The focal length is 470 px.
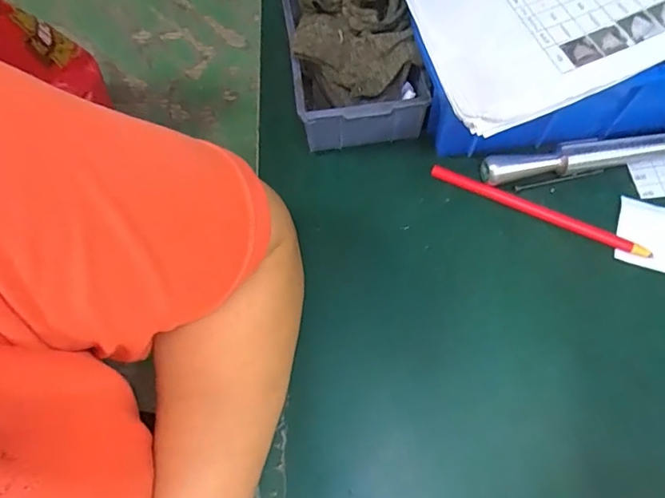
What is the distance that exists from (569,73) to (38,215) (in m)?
0.284

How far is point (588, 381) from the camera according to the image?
309 millimetres

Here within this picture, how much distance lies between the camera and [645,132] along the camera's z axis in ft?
1.174

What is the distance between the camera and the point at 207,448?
260 mm

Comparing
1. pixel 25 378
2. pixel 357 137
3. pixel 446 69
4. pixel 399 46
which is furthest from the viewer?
pixel 357 137

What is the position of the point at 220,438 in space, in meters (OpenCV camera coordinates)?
(-0.060, 0.102, 0.261)

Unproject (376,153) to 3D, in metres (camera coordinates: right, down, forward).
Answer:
(0.036, -0.078, 0.382)

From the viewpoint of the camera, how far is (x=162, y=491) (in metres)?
0.255

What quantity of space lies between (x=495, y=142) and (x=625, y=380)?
0.194 meters

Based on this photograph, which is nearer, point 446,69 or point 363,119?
point 446,69

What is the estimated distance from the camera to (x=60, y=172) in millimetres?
160

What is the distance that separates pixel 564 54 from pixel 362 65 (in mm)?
140

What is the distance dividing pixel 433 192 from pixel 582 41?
0.141 m

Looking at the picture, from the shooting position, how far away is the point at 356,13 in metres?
0.352

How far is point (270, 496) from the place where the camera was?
0.953 feet

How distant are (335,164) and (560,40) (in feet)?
0.600

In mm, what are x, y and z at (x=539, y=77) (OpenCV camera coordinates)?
(128, -107, 282)

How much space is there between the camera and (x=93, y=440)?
0.210 metres

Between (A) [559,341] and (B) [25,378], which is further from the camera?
(A) [559,341]

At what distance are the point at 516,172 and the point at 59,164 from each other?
30.2cm

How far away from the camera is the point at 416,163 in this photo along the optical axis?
0.370 metres

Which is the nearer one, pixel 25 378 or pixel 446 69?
pixel 25 378

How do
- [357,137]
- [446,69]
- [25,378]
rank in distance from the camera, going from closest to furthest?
[25,378] < [446,69] < [357,137]
